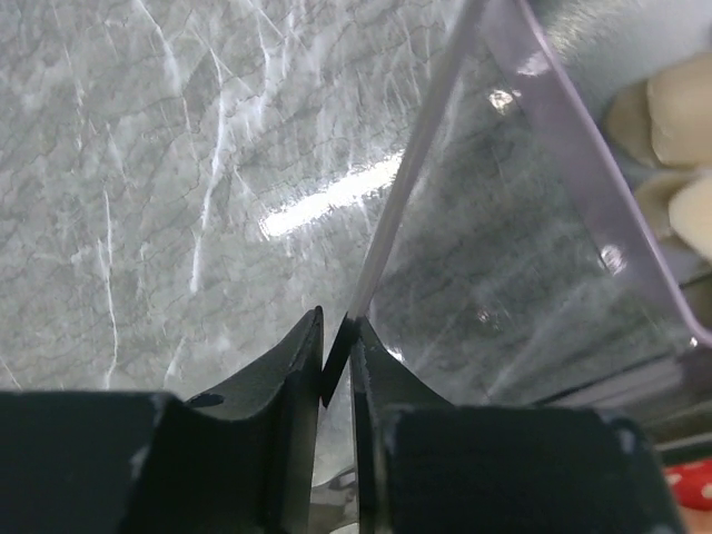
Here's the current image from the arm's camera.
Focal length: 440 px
The depth of the point at (111, 100) is 0.178 m.
The point at (48, 176) appears at a camera distance of 0.193 m.
Ranking the point at (267, 369) and the point at (140, 198) by depth, the farther comes out as the point at (140, 198).
The distance from the camera to the point at (204, 115) is 0.171 m.
